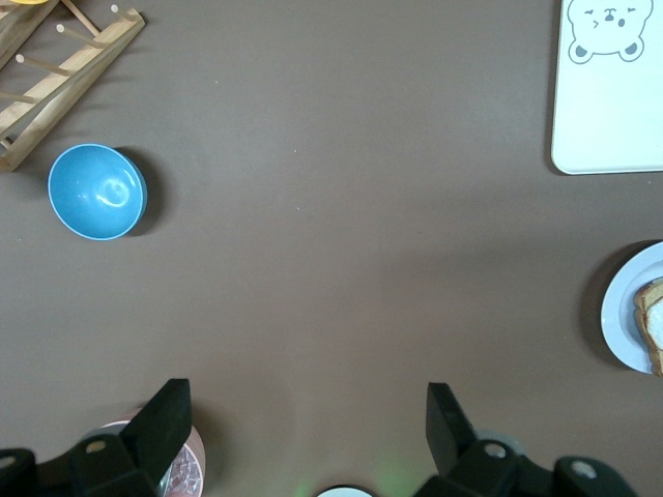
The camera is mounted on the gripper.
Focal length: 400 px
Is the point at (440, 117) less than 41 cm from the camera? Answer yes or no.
no
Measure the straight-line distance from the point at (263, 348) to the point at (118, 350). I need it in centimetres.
around 24.4 cm
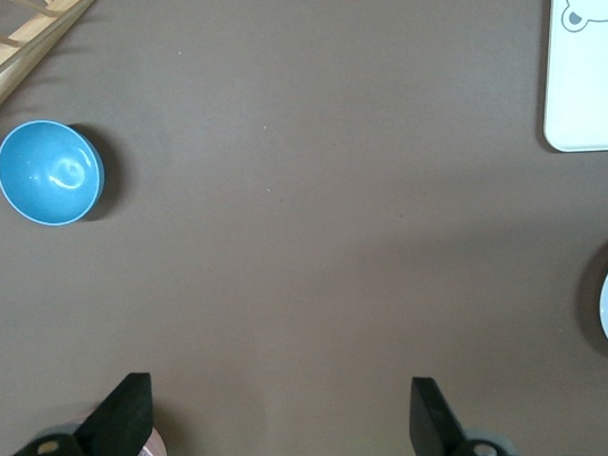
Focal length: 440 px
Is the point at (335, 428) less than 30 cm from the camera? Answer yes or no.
no
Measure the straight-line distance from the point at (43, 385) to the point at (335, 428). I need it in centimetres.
around 46.2 cm
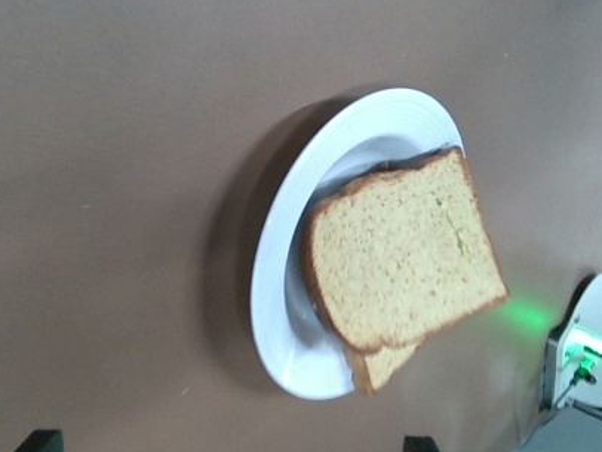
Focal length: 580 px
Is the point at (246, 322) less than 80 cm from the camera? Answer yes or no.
yes
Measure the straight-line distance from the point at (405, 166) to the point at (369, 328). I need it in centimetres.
around 12.4 cm
